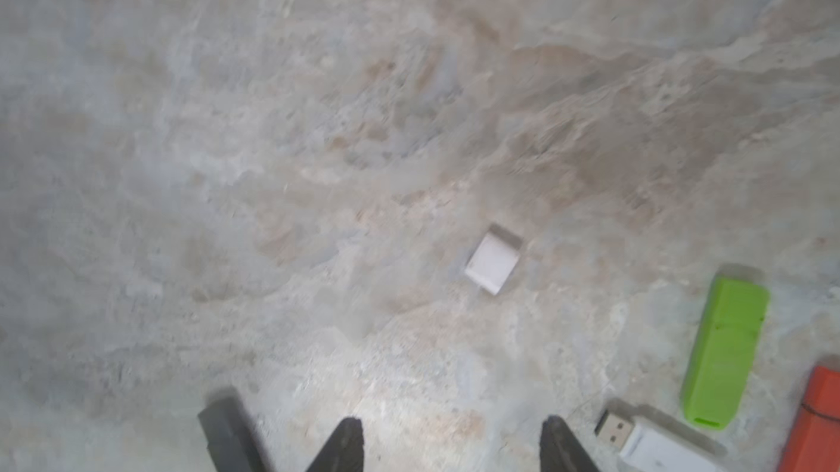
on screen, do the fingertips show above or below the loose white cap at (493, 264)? In the 2D image, the fingertips are below the loose white cap at (493, 264).
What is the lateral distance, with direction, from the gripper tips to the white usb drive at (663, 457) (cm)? Looks like 9.1 cm to the right.
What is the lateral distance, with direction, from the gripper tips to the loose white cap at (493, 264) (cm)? Looks like 1.7 cm to the right.
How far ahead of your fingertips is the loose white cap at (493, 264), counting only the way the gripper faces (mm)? About 81 mm along the axis.
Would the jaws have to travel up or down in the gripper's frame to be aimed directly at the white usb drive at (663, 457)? You'd move down.
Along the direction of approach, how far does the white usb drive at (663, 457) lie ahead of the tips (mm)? 48 mm.
